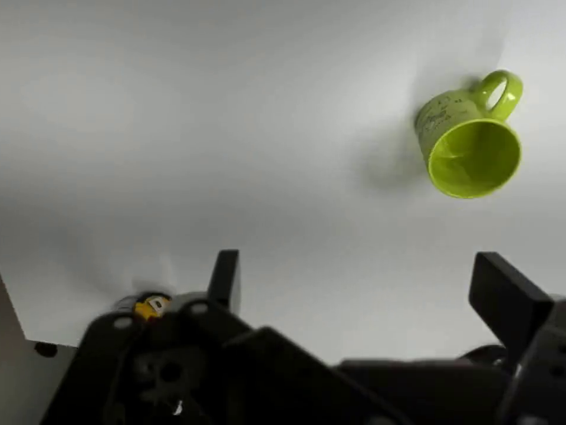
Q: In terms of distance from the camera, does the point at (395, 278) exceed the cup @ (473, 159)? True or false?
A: True.
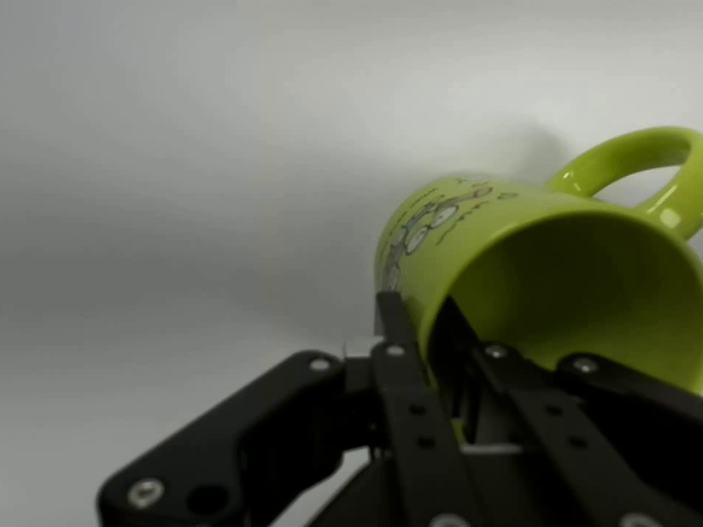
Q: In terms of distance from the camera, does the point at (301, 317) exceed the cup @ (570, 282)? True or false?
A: True.
